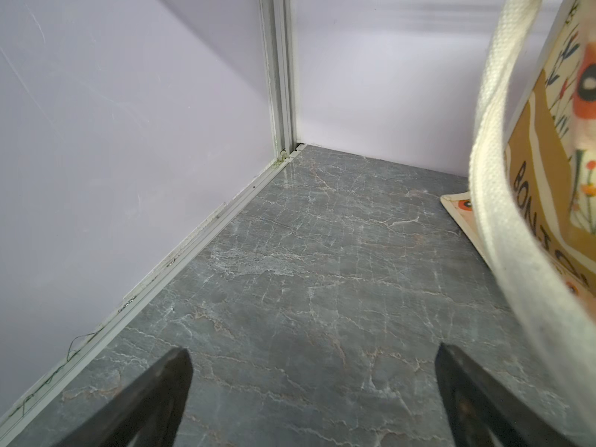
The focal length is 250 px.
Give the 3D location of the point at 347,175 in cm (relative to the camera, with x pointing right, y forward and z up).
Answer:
(7.8, 38.8, 7.1)

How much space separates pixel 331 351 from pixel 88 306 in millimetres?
244

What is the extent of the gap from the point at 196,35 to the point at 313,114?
8.77 inches

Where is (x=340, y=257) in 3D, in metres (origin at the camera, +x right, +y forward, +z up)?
(0.047, 0.271, -0.034)

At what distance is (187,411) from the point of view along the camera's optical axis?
0.594 ft

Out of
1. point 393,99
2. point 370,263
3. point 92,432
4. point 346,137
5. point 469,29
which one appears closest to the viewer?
point 92,432

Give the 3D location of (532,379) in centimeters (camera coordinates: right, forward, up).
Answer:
(17.1, 17.7, -10.6)

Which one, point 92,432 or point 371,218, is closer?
point 92,432

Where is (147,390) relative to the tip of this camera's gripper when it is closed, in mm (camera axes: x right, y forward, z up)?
(-50, -13, 1)

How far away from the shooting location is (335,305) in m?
0.231

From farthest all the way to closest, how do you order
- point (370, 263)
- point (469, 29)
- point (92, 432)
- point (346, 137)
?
point (346, 137) → point (469, 29) → point (370, 263) → point (92, 432)

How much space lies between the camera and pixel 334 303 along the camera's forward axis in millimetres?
232

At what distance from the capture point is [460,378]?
7.1cm

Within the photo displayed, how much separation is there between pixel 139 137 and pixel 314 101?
28.9cm

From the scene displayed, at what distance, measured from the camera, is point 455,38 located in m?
0.311

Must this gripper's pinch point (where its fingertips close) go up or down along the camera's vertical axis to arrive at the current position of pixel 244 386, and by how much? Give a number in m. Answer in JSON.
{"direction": "down", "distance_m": 0.063}

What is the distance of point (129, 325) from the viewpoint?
232 millimetres

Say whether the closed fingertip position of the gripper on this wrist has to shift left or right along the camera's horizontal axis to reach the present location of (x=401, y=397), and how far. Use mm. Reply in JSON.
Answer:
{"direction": "right", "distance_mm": 71}

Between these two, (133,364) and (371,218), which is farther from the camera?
(371,218)

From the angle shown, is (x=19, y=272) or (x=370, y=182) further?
(x=370, y=182)

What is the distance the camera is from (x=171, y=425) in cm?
9.2

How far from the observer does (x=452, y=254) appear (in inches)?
10.36

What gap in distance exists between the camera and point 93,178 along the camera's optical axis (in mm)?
238

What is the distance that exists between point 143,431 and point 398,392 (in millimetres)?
162

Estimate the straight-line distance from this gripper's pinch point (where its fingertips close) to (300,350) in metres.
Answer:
0.119

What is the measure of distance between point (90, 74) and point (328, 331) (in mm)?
284

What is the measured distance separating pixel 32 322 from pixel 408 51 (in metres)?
0.497
